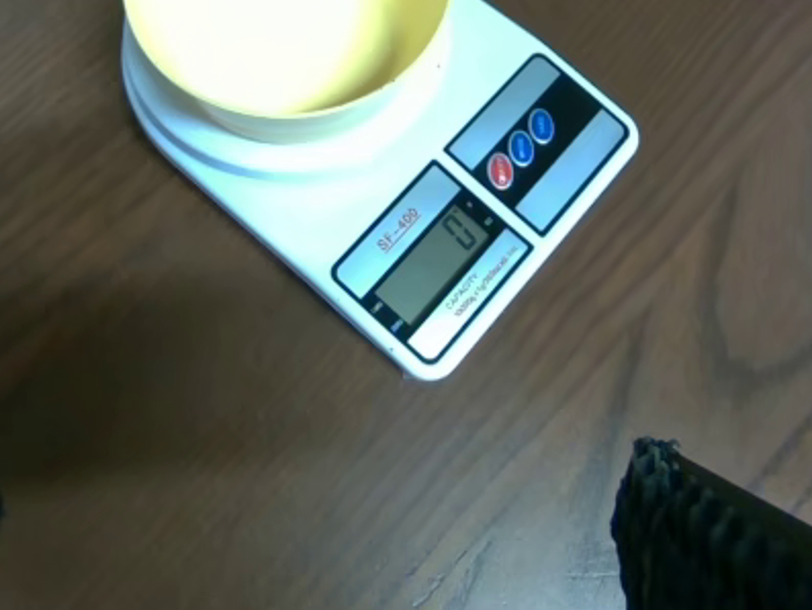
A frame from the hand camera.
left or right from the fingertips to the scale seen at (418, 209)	right
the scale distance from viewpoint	27 cm
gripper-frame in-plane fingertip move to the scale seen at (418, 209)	right: 4 cm, down: 3 cm
